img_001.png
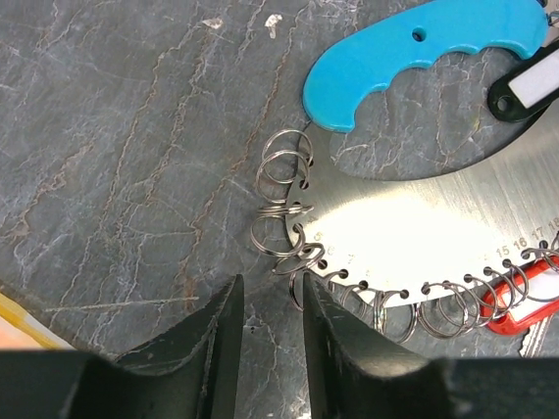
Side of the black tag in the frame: right.
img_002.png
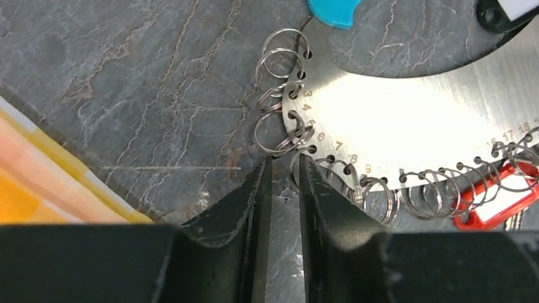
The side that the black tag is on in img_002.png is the right.
